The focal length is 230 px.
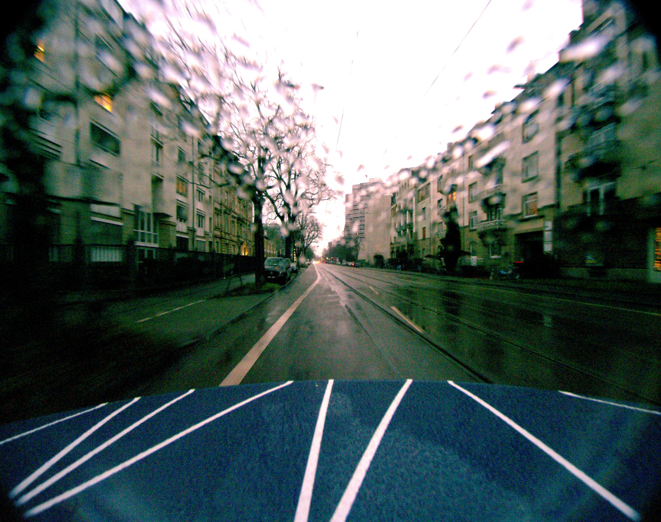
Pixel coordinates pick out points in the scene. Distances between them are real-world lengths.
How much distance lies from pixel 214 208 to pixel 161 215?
10.5 m

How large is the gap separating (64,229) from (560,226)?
105 ft

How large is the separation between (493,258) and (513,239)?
2.92 meters

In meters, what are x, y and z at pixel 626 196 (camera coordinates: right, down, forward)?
(18.04, -4.07, 14.19)

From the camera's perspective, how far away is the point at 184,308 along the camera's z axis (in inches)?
312

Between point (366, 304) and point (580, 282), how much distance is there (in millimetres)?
15154

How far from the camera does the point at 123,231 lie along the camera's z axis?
15.6 meters

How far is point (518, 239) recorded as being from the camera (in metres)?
21.8

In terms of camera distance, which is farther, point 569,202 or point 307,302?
point 569,202

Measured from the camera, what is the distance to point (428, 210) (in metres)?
39.1

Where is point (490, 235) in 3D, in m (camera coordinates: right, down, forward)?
(16.97, -3.00, 24.76)

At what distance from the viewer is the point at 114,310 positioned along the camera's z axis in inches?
290

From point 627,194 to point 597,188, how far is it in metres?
1.93

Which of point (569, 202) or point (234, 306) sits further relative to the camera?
point (569, 202)

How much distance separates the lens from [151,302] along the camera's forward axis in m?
8.79

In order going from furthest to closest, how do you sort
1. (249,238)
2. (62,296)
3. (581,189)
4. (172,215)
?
(249,238) → (172,215) → (581,189) → (62,296)

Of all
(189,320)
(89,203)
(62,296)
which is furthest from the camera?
(62,296)

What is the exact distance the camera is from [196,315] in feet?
23.3

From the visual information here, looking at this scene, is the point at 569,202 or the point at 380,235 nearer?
the point at 569,202

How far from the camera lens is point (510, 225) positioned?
2224 centimetres

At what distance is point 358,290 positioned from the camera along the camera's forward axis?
41.7 ft

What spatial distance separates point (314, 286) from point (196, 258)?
7.25 meters

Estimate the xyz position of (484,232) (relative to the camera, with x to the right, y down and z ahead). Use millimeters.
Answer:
(15997, -3267, 24263)
